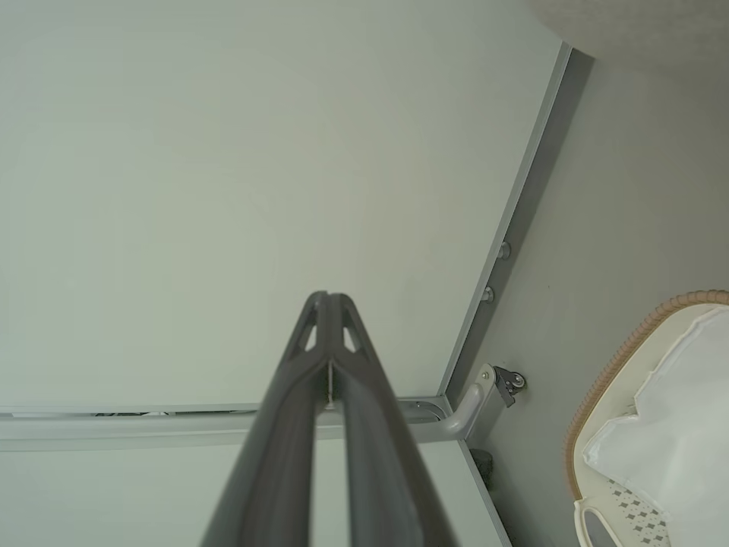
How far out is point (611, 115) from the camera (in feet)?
1.93

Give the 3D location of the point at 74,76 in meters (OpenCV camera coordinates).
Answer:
(-0.405, -0.278, 0.461)

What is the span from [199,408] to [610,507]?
77.8 centimetres

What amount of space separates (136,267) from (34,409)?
480mm

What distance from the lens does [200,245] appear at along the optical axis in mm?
632

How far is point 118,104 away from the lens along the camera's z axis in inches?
19.40

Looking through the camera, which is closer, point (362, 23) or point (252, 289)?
point (362, 23)

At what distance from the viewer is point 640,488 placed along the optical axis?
0.44 meters

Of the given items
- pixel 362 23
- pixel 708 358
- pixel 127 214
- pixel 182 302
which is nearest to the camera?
pixel 708 358

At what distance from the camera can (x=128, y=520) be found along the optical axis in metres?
0.58

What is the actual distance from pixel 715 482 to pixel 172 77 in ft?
2.62

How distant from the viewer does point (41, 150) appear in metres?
0.49

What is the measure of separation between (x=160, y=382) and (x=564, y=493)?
81.1cm

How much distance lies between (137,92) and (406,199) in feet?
1.49

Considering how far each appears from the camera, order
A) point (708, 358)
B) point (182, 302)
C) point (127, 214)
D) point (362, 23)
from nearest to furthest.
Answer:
point (708, 358) < point (362, 23) < point (127, 214) < point (182, 302)

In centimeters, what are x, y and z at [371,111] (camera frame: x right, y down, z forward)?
(1.1, -25.1, 57.8)

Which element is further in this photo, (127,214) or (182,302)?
(182,302)

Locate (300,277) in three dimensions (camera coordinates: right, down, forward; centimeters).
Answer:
(-12.4, 0.9, 71.3)

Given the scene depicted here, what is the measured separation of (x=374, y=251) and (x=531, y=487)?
1.788ft

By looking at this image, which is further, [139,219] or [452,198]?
[452,198]

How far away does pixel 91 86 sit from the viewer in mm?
473

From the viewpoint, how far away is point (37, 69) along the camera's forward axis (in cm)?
44.5

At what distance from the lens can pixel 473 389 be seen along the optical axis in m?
0.79
